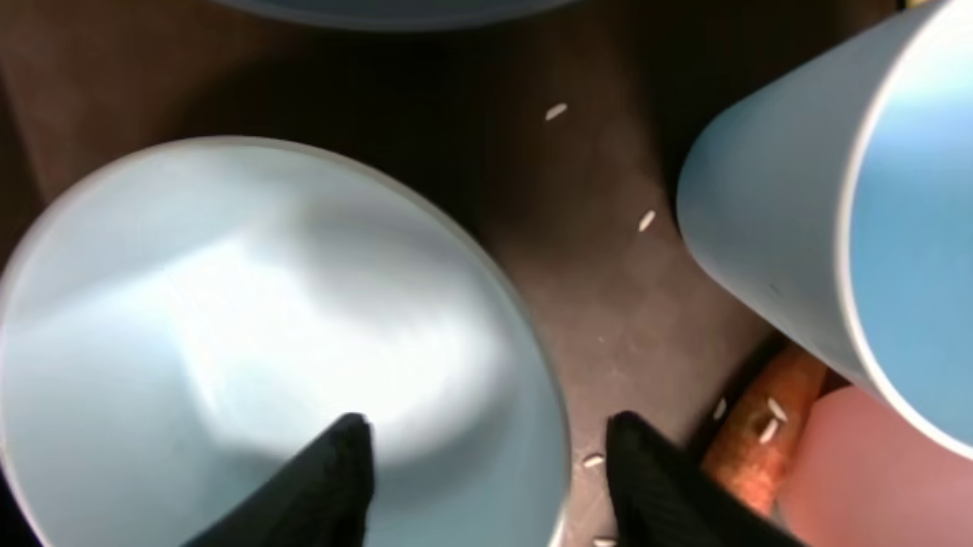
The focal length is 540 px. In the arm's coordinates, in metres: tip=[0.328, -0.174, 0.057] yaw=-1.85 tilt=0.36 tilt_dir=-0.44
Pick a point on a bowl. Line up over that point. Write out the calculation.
Bowl: at (247, 294)
Spot straight below the gripper: (468, 351)
Offset right in the picture ≈ -0.059 m
Offset up in the picture ≈ 0.017 m
Picture right, in the arm's axes = (cos(yaw), sin(yaw)) = (cos(-1.85), sin(-1.85)) = (-0.276, -0.961)
Picture up, in the arm's axes = (-sin(yaw), cos(yaw)) = (0.961, -0.276)
Move = offset right × picture right + offset up × picture up = -0.059 × (-0.276, -0.961) + 0.017 × (0.961, -0.276) = (0.033, 0.052) m
Goal = tip + move = (0.328, -0.174) + (0.033, 0.052) = (0.361, -0.122) m
Length of the move = √(0.033² + 0.052²) = 0.062 m
Lined up already (within 0.02 m)? 0.062 ≥ 0.02, so no
